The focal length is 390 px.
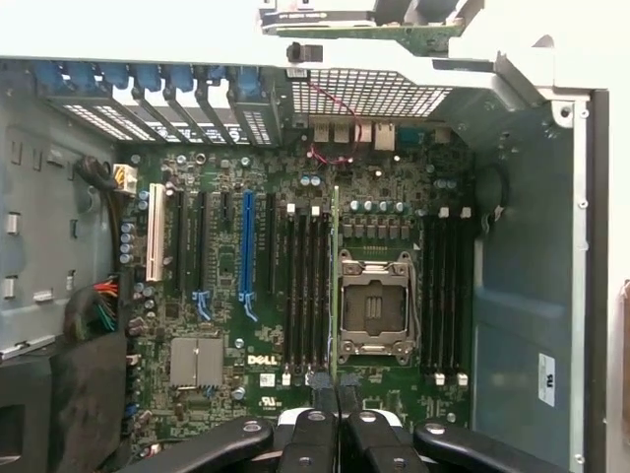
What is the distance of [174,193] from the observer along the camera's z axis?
0.347 meters

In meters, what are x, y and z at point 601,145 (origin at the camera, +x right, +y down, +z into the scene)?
(0.158, -0.052, 0.210)

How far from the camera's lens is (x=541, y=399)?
25.0 cm

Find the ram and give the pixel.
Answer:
[335,277]

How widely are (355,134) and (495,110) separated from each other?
0.116 metres

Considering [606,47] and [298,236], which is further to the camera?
[298,236]

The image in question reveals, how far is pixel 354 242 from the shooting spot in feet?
1.163

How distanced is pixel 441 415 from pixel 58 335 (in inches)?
12.70

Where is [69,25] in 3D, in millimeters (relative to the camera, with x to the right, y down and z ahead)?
(-130, -114, 203)

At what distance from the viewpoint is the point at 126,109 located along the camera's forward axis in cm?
26.9

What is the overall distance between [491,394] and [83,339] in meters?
0.321

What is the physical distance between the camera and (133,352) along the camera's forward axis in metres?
0.346

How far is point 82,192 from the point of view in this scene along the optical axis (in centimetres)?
30.1

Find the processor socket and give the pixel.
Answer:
(374, 306)

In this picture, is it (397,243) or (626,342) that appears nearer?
(626,342)

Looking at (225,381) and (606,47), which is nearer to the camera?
(606,47)

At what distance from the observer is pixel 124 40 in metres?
0.204

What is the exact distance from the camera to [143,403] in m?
0.346
